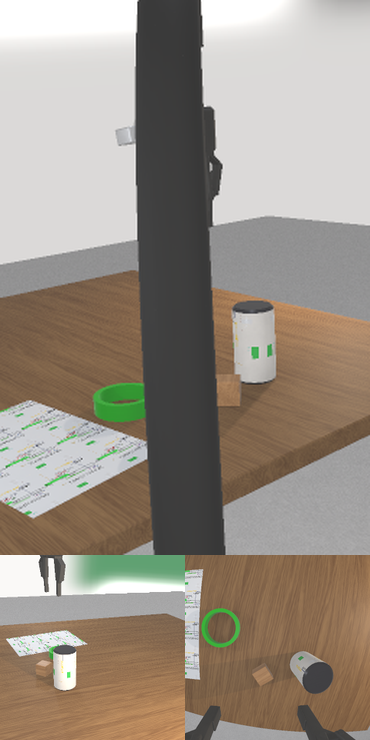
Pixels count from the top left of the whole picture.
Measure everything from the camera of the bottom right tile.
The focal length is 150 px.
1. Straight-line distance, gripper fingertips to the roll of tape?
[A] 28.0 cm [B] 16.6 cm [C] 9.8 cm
[A] 28.0 cm
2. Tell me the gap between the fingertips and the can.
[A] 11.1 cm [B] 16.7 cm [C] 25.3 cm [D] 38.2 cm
[B] 16.7 cm
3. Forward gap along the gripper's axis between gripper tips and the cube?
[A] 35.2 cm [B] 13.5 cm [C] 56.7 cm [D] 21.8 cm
[D] 21.8 cm
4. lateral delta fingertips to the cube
Right 0.9 cm.
